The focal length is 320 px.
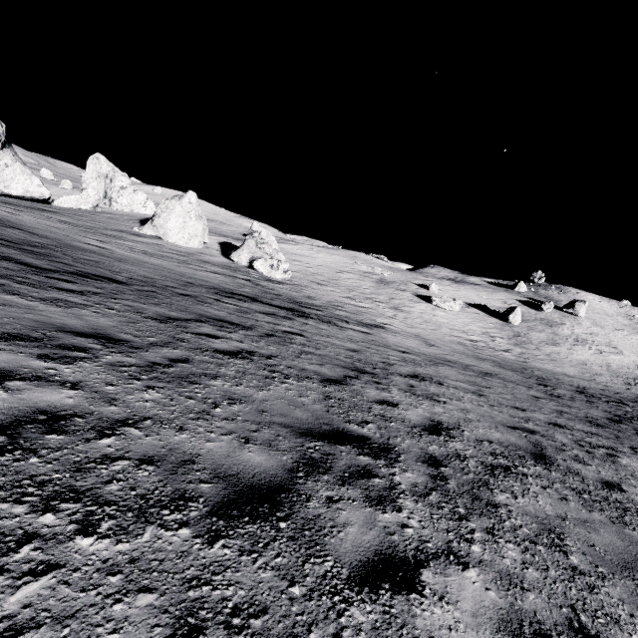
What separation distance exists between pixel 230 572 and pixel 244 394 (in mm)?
2806

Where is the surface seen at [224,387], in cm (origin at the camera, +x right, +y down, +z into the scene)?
(-139, 101, 470)

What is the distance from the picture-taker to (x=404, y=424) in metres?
5.55

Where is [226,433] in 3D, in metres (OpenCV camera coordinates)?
(-1.02, 1.26, 3.53)

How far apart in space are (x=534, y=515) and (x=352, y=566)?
288 centimetres

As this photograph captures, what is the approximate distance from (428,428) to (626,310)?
83271 mm

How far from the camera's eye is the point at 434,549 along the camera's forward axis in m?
2.74

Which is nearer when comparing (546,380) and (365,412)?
(365,412)

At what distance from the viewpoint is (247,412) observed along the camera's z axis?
13.7ft

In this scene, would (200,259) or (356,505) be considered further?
(200,259)

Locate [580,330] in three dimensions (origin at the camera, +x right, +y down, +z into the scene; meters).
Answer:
(34.53, 1.51, 42.09)

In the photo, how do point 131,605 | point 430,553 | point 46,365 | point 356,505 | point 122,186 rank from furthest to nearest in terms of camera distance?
point 122,186 → point 46,365 → point 356,505 → point 430,553 → point 131,605

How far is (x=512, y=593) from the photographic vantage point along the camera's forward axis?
2539 mm

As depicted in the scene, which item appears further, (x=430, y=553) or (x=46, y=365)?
(x=46, y=365)

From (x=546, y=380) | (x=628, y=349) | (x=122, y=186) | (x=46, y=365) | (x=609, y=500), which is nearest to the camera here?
(x=46, y=365)

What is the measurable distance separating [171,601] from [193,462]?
1.23 meters

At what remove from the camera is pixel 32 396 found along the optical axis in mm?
3055

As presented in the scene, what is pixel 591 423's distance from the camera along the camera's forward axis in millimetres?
10844

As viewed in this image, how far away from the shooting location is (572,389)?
749 inches

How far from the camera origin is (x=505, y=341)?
106 feet

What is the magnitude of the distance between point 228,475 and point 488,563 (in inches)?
94.9

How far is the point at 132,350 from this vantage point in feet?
16.2

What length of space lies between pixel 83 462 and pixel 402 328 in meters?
23.5
